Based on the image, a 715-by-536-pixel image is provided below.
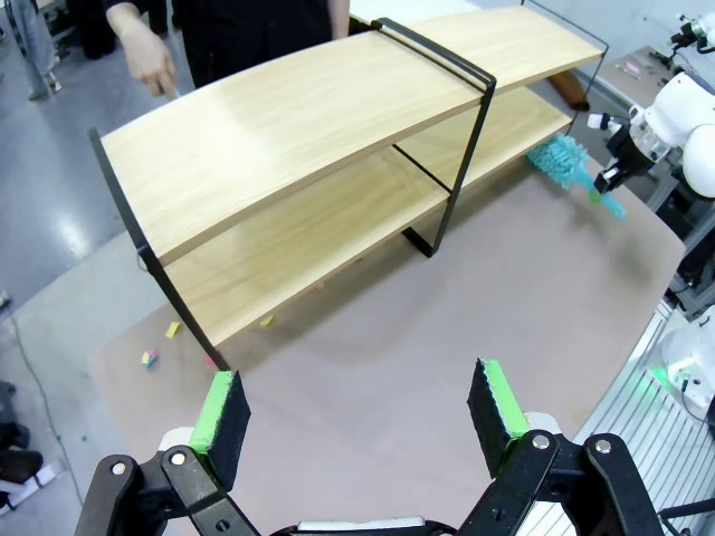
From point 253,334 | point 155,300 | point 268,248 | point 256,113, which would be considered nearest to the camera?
point 256,113

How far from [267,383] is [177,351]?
0.526 ft

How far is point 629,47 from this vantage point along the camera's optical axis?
8.341 feet

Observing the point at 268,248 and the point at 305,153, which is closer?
the point at 305,153

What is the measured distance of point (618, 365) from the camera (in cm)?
62.5

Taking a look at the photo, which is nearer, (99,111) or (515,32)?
(515,32)

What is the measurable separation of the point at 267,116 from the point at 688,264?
2.159 meters

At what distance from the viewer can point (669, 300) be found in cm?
166.5

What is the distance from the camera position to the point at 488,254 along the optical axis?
73.4cm

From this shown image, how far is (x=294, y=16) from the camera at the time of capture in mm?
732

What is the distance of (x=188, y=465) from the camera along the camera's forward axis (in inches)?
3.44

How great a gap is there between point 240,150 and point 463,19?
0.465 m

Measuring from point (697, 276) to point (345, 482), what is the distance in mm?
2087

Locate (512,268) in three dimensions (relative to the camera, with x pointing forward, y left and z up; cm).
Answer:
(72.1, -28.8, 1.0)

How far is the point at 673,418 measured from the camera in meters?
0.705

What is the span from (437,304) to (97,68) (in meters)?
3.471

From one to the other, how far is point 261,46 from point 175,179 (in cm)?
59.0

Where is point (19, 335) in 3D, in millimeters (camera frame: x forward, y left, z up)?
(1415, 1591, -289)

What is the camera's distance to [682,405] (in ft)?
2.356

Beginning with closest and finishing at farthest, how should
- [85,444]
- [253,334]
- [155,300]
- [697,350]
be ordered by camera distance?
[253,334] → [697,350] → [85,444] → [155,300]

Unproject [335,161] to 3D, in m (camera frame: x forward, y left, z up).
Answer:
(0.355, 0.020, 0.101)

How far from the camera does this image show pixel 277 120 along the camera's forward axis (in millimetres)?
383

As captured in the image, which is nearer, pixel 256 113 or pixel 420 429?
pixel 256 113
